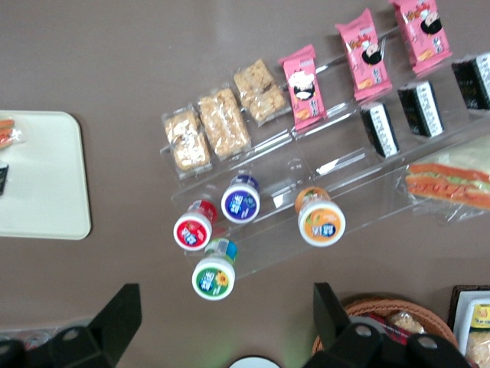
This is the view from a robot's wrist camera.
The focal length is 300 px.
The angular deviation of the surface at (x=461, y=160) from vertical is 7°.
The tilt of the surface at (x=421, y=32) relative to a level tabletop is 3°.
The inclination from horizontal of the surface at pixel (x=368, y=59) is 5°.
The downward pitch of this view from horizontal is 76°.
